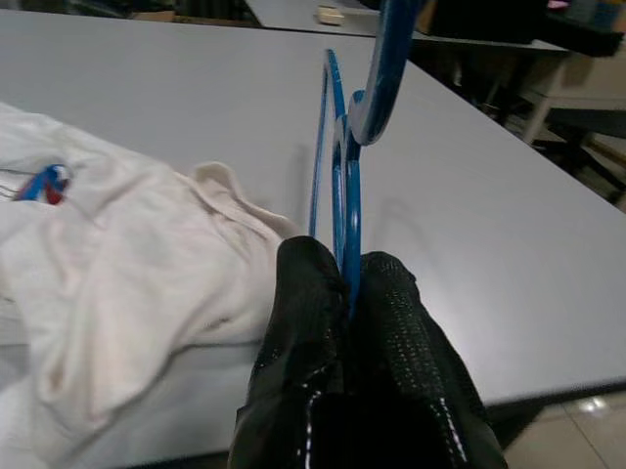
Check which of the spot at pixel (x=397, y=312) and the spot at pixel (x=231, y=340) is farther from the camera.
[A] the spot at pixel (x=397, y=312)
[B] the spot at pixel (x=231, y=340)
[B] the spot at pixel (x=231, y=340)

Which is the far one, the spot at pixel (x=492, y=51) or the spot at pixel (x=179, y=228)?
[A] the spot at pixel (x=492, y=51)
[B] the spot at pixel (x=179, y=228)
[A] the spot at pixel (x=492, y=51)

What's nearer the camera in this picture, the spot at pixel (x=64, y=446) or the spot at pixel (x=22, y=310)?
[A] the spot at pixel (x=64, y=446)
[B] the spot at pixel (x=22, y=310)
[A] the spot at pixel (x=64, y=446)

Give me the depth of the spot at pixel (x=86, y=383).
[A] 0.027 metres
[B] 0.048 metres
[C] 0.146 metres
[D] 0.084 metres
[C] 0.146 metres

